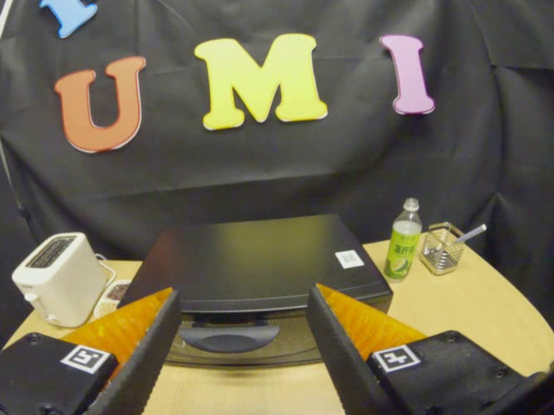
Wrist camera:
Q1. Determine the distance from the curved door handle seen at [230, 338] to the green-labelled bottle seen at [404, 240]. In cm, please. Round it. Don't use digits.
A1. thirty-six centimetres

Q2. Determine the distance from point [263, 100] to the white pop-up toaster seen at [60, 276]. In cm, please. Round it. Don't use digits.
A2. sixty-eight centimetres

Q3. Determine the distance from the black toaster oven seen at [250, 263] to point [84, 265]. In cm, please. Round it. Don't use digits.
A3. thirty-eight centimetres

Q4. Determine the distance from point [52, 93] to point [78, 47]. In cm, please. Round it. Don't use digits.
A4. twenty centimetres

